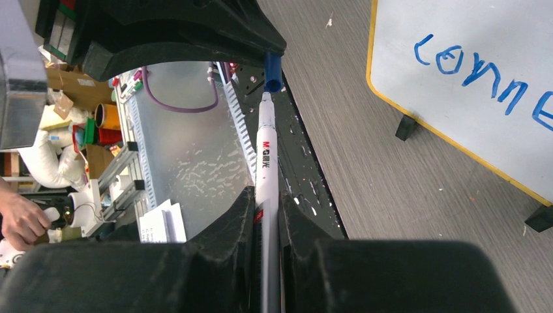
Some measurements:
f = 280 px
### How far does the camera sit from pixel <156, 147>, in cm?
around 71.9 cm

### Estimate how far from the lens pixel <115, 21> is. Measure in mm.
around 123 mm

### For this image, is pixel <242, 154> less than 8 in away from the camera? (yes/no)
no

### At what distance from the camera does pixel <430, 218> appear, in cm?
around 31.3 cm

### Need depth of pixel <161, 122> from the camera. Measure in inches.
around 28.0 in

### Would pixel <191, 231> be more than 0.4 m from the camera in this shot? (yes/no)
yes

